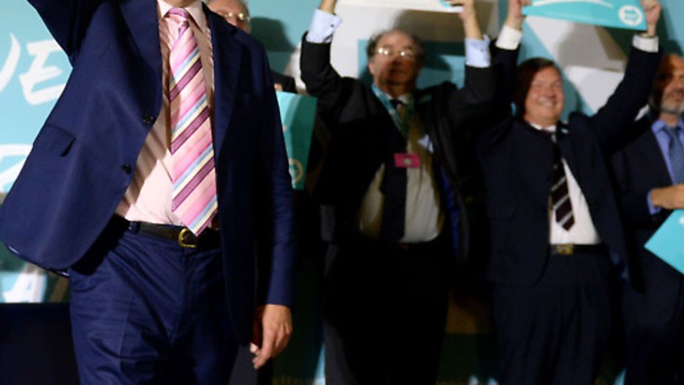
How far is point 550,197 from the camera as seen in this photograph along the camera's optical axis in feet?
13.4

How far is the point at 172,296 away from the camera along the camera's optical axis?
6.59 ft

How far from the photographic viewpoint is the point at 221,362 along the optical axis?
214cm

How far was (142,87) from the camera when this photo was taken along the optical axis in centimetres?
203

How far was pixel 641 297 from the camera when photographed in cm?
426

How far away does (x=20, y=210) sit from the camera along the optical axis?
1.99 metres

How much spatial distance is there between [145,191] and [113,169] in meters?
0.10

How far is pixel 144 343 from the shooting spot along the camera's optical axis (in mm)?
1946

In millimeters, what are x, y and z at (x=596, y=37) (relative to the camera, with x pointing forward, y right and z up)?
(4640, 1107, 682)

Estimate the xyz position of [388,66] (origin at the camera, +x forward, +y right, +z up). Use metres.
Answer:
(4.13, 0.18, 0.50)

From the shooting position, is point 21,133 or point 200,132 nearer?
point 200,132

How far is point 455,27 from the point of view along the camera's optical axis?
4.57 metres

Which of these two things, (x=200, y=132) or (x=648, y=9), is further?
(x=648, y=9)

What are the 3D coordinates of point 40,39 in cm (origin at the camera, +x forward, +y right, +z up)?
(420, -126, 64)

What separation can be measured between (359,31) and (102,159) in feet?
8.37

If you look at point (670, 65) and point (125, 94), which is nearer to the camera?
point (125, 94)

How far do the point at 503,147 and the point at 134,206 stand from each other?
238 centimetres

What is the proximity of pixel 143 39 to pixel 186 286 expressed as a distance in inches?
20.3

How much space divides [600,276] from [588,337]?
239 mm

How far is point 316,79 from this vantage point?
3.90m

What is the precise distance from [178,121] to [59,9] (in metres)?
0.33
